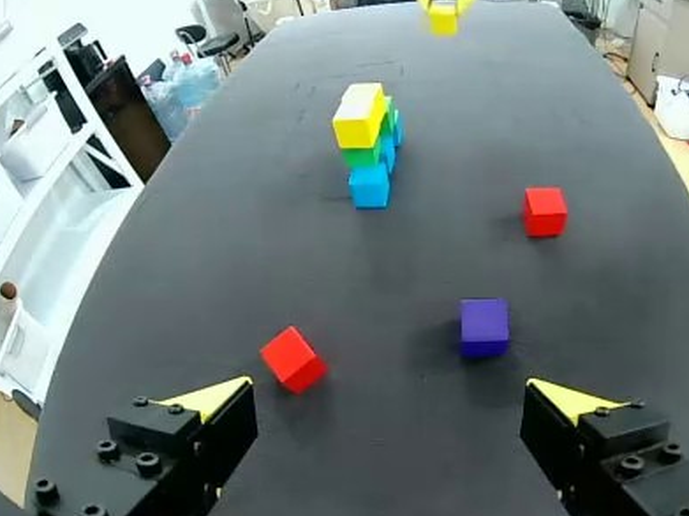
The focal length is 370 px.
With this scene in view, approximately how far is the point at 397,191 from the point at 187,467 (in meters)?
0.318

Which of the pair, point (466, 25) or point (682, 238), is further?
point (466, 25)

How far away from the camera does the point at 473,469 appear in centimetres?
19.7

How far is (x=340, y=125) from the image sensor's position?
0.958 ft

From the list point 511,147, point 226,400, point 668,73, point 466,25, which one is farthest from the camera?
point 668,73

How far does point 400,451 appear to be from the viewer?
215 mm

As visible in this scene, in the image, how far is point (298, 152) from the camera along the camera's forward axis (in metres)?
0.427

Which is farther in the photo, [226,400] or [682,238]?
[682,238]

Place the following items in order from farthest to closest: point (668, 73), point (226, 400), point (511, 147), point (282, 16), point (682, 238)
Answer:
1. point (282, 16)
2. point (668, 73)
3. point (511, 147)
4. point (682, 238)
5. point (226, 400)

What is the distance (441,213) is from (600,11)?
9.340 ft

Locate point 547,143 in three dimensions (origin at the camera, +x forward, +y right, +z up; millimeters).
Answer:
(349, 220, 126)

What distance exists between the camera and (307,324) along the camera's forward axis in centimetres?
28.9

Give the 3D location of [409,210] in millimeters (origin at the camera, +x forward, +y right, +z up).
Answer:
(334, 59, 44)

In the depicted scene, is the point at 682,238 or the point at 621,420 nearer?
the point at 621,420

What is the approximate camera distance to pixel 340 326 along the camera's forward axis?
0.923 feet

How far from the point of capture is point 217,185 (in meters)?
0.425

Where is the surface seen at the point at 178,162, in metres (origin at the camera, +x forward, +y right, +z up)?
(0.485, -0.241, 0.134)

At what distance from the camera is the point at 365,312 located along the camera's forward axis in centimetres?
28.3

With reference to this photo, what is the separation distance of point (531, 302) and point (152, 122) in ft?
6.796

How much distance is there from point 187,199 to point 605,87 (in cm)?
59.2

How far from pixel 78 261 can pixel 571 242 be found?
181.9cm

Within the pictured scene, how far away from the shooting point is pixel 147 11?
6.141ft

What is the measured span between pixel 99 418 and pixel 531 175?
486mm
